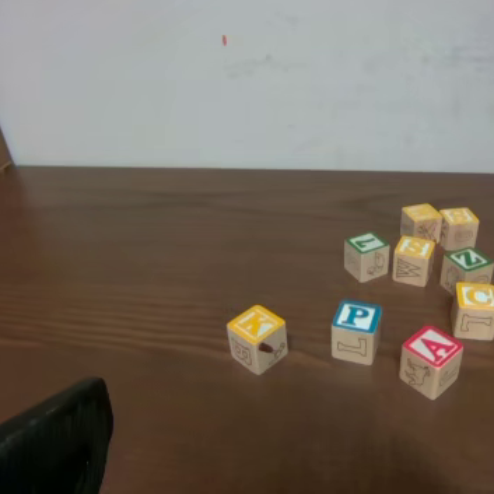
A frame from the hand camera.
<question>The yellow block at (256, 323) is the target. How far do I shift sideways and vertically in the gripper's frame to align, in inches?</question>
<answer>It's 2 inches to the left and 5 inches down in the gripper's frame.</answer>
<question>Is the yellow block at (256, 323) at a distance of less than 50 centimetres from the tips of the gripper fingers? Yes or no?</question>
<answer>yes</answer>
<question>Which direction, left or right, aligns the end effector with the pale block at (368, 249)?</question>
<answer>For the pale block at (368, 249), it's right.</answer>
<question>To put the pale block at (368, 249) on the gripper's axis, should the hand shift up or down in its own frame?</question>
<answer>In gripper coordinates, pointing straight at the pale block at (368, 249) requires the gripper to move down.</answer>
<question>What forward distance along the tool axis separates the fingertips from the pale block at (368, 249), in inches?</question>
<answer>About 11 inches.</answer>
